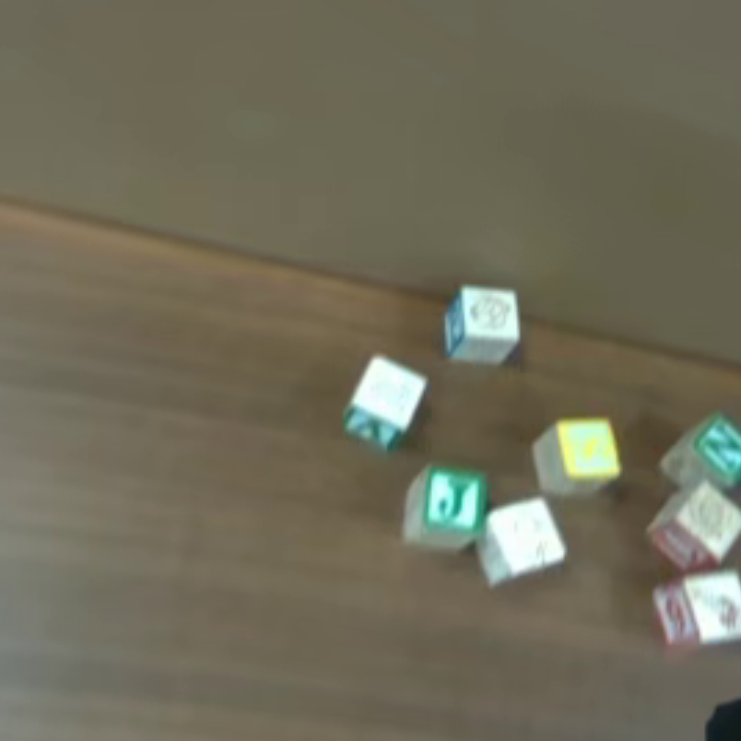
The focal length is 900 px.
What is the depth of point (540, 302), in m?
0.505
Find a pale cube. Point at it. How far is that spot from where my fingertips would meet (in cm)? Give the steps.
Where the fingertips would meet: pixel (291, 731), depth ~ 9.5 cm
Pale cube: pixel (523, 540), depth ~ 42.7 cm
Forward = object depth - fingertip depth = 42.7 - 9.5 = 33.2 cm
Right of the fingertips ~ 10.7 cm
Down from the fingertips ~ 2.6 cm
Total distance = sqrt(forward**2 + right**2 + down**2) = sqrt(33.2**2 + 10.7**2 + 2.6**2) = 35.0 cm
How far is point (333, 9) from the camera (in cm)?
35.0
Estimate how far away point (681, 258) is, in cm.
45.2
